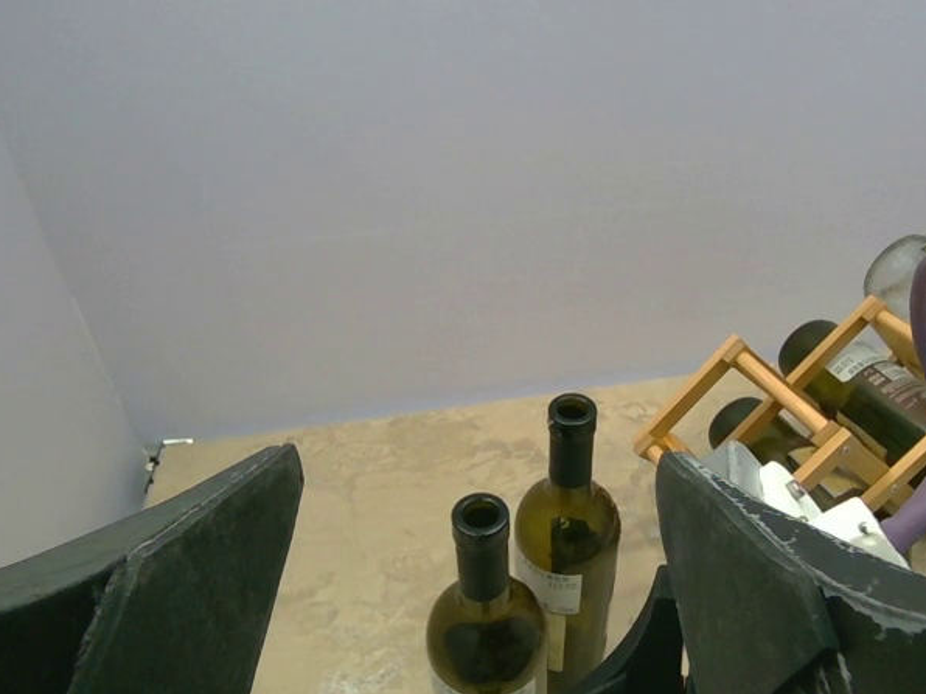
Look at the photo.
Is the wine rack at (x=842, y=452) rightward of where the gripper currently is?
Yes
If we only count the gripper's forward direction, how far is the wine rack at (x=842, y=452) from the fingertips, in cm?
17.4 centimetres
